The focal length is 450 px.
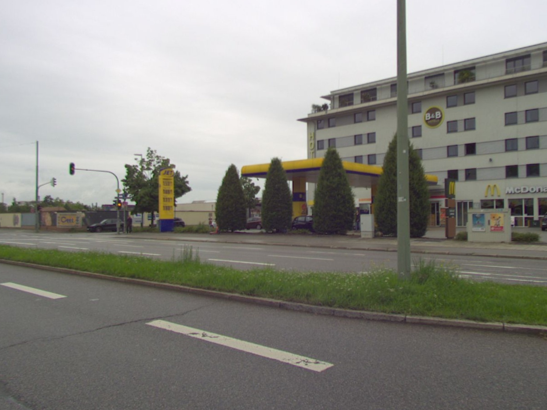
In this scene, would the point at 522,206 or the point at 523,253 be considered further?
the point at 522,206

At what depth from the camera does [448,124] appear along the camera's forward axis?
2009 inches

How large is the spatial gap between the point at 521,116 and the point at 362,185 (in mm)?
18022

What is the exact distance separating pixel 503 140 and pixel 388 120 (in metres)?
13.7

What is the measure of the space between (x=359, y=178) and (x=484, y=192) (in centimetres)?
1890

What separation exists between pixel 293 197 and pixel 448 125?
895 inches

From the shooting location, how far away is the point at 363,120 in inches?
2300

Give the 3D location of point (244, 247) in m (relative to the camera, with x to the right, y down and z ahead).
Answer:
(-1.72, 2.45, 27.32)

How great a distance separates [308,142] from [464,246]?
142ft

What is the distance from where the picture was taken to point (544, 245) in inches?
828

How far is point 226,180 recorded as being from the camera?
37.1 meters

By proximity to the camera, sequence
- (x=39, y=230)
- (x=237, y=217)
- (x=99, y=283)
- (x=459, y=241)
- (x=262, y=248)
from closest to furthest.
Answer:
(x=99, y=283) → (x=459, y=241) → (x=262, y=248) → (x=237, y=217) → (x=39, y=230)

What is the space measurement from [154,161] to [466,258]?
34931 mm

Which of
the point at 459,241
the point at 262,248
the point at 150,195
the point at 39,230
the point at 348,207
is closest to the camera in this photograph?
the point at 459,241

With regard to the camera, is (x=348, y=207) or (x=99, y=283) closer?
(x=99, y=283)

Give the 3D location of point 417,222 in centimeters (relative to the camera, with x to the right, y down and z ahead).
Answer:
(822, 95, 2572)

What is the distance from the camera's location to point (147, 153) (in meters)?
47.1

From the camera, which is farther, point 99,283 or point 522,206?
point 522,206

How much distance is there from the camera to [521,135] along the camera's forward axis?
151 ft

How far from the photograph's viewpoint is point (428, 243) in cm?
2455

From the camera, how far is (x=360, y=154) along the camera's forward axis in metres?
58.6

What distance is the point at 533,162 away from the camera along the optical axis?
4516 cm

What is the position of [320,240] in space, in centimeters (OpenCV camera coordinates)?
(301, 222, 2915)
